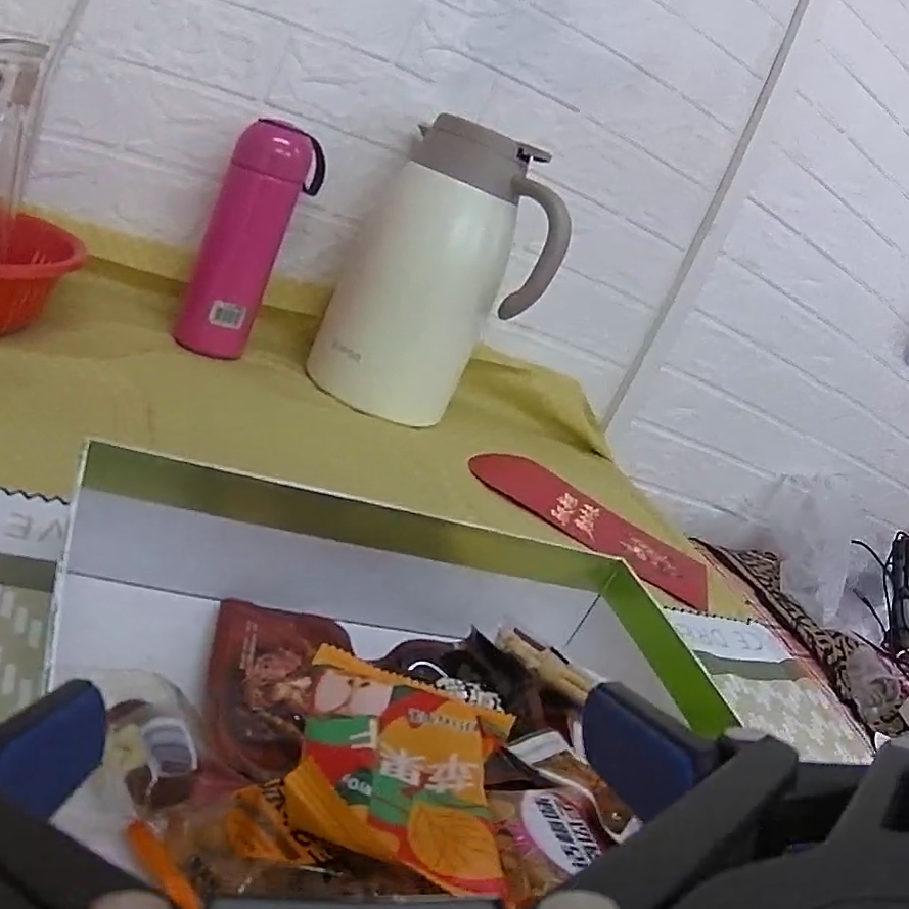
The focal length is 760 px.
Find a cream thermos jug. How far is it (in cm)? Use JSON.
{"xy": [416, 292], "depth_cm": 60.0}
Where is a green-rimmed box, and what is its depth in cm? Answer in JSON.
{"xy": [167, 537], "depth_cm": 32.1}
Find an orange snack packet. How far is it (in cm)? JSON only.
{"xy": [388, 777], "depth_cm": 21.7}
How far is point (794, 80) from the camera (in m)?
0.664
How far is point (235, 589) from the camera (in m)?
0.343
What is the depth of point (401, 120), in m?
0.623
